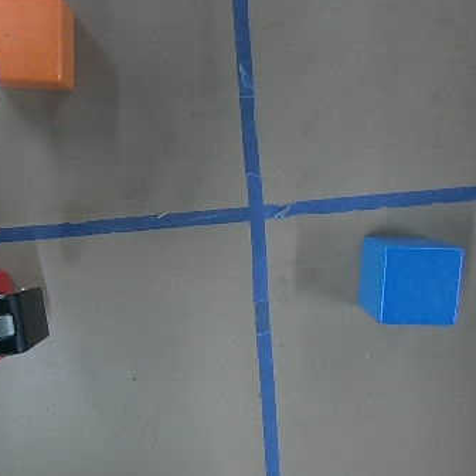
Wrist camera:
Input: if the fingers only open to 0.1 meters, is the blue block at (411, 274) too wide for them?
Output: no
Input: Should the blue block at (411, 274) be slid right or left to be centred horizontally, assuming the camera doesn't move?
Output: left
